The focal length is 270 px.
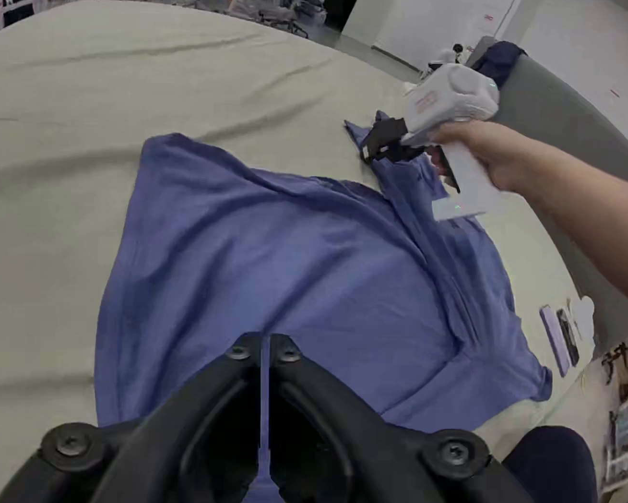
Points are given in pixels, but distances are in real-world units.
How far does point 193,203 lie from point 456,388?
1.093 ft

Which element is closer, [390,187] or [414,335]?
[414,335]

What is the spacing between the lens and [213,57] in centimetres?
46.1

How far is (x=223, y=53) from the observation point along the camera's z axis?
0.495 metres

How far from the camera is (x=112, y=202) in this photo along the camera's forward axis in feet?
0.655

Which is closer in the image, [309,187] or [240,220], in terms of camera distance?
[240,220]

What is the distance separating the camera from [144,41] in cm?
40.2

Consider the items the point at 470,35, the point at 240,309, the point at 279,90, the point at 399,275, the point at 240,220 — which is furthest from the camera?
the point at 470,35

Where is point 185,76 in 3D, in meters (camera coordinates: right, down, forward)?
(-0.217, -0.305, 0.372)

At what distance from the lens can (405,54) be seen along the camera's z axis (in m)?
6.107

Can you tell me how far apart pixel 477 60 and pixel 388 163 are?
1.257 meters

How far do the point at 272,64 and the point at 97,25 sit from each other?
526 mm

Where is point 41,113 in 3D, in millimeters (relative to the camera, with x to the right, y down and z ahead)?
(-350, -170, 196)

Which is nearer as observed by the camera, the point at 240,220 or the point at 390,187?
the point at 240,220

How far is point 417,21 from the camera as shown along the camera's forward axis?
17.260 ft

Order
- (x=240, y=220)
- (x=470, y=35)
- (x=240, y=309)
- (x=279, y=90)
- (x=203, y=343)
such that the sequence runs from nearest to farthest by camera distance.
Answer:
(x=203, y=343), (x=240, y=309), (x=240, y=220), (x=279, y=90), (x=470, y=35)

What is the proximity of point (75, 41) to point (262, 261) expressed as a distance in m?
0.659

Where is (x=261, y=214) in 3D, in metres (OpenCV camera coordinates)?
(-0.052, -0.036, 0.266)

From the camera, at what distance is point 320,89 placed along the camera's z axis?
56.9 centimetres

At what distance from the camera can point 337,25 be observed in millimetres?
5416

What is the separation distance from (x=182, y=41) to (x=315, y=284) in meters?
0.639

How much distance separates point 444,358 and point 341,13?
779.4 cm

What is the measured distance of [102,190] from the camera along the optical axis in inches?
7.90
